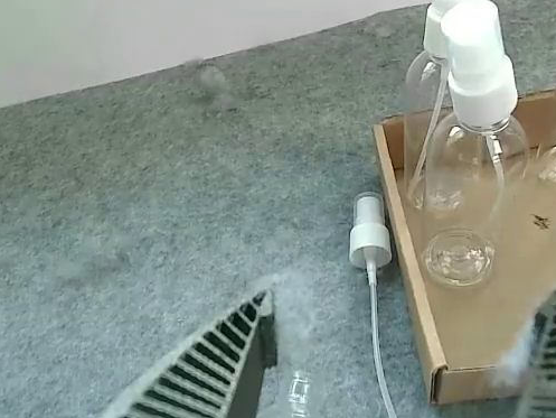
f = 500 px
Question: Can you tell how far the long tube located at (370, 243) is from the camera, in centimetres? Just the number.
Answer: 26

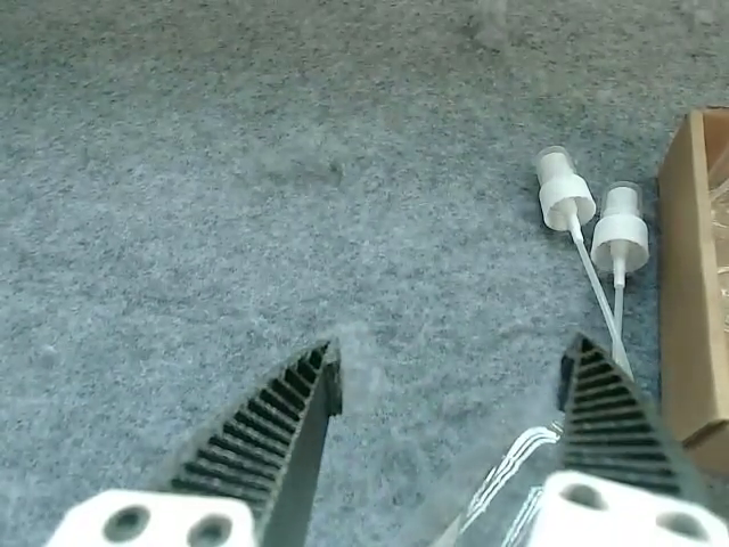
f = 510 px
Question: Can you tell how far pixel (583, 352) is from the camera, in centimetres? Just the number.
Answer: 12

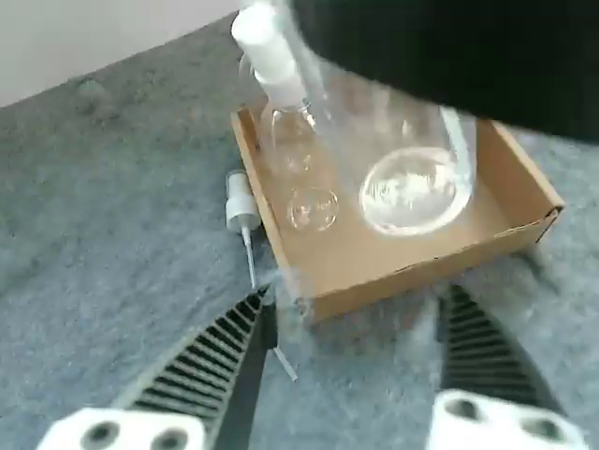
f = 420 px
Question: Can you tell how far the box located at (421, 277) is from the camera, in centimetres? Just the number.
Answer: 24

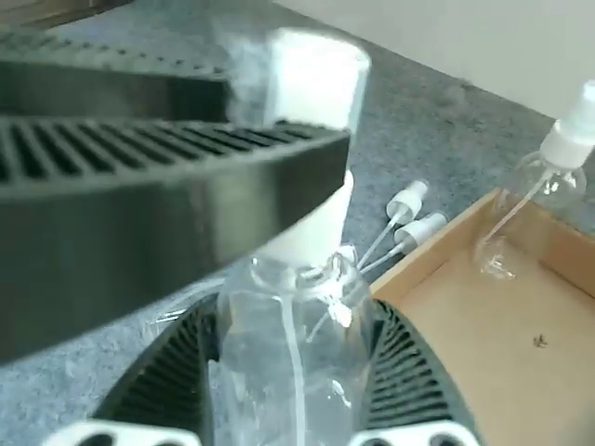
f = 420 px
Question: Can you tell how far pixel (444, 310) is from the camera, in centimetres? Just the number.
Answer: 28

